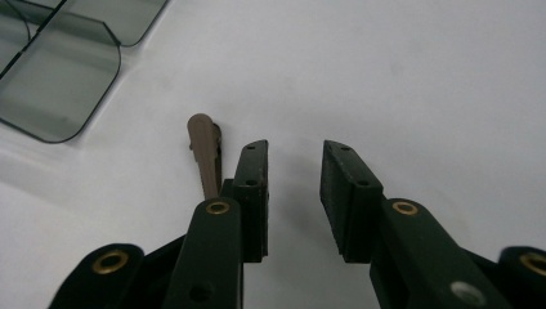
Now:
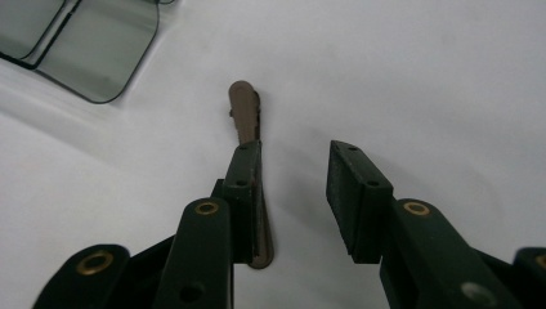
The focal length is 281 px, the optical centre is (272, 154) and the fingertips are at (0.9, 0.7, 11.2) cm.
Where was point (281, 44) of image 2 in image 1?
[240, 79]
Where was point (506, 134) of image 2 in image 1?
[460, 152]
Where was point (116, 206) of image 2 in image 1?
[66, 253]
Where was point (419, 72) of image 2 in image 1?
[373, 99]
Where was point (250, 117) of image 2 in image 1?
[210, 149]
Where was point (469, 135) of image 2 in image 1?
[426, 155]
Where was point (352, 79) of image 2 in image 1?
[310, 108]
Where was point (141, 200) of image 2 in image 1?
[94, 243]
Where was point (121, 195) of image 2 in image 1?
[73, 239]
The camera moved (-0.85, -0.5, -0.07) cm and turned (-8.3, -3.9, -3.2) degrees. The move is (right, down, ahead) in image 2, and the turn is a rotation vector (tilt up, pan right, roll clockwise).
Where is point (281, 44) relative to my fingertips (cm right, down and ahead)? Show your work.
Match in image 1: (240, 79)
Lens distortion: small
Corrected for the turn = (240, 79) rotated by (8.3, 3.9, 3.2) degrees = (264, 33)
Shift in x = 264 - 281 = -17 px
Pixels from centre = 264 - 272 = -8 px
Depth = (focal length × move right - pixels from centre × move ahead) / shift = (281 × (-0.85) - (-8) × (-0.07)) / (-17) = (-238.85 - 0.56) / (-17) = -239.41 / (-17) = 14.1 cm
Right of the camera = (x - centre x) × depth / focal length = (281 - 272) × 14.1 / 281 = 0.5 cm
Down from the camera = (y - centre y) × depth / focal length = (44 - 154) × 14.1 / 281 = -5.5 cm
Offset = (right, down, depth) - fingertips = (0.5, -5.5, 14.1) - (0.9, 0.7, 11.2) = (-0.4, -6.2, 2.9) cm
If I closed now, would that point be between the fingertips? no
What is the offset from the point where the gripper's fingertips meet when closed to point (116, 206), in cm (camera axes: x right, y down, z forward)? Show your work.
Match in image 1: (66, 253)
Lens distortion: small, but there's too little parallax to triangulate reliably
Depth ≈ 12.8 cm
Right of the camera = (x - centre x) × depth / focal length = (116 - 272) × 12.8 / 281 = -7.1 cm
Down from the camera = (y - centre y) × depth / focal length = (206 - 154) × 12.8 / 281 = 2.4 cm
Offset = (right, down, depth) - fingertips = (-7.1, 2.4, 12.8) - (0.9, 0.7, 11.2) = (-8.0, 1.7, 1.6) cm
If I closed now, would that point be between the fingertips? no
